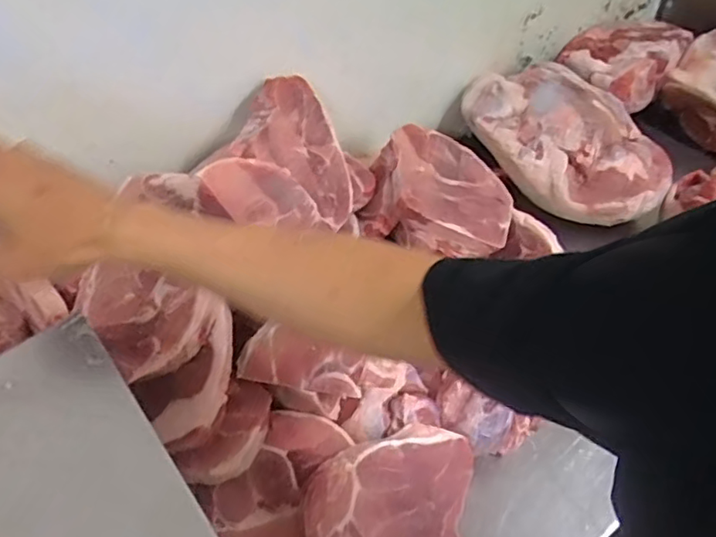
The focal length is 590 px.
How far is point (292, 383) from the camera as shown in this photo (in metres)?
0.654

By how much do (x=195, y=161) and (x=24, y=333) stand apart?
0.317m

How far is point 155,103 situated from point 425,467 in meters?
0.549

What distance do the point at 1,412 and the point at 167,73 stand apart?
45.0cm

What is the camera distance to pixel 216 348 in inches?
23.77

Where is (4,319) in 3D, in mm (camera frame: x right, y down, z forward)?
(-333, 48, 588)

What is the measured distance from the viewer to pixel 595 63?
104.0 centimetres

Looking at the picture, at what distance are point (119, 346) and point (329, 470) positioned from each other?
0.248 meters

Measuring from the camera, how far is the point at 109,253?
43.0 cm

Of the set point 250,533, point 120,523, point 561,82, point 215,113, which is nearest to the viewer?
point 120,523

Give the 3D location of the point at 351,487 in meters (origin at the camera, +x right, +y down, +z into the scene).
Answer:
(-0.005, 0.229, 0.630)

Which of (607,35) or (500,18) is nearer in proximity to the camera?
(500,18)

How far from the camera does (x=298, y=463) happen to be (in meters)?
0.678

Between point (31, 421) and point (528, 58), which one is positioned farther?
point (528, 58)

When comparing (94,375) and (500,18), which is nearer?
(94,375)

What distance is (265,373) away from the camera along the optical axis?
656mm

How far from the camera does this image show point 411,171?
2.742 feet

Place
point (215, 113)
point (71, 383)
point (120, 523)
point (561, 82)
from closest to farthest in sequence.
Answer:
point (120, 523), point (71, 383), point (215, 113), point (561, 82)

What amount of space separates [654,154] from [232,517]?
77.9 cm

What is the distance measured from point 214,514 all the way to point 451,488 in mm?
256

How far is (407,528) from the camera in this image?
2.102ft

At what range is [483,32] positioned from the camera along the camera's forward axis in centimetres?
99.4

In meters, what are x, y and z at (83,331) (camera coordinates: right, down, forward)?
(-0.218, 0.049, 0.492)
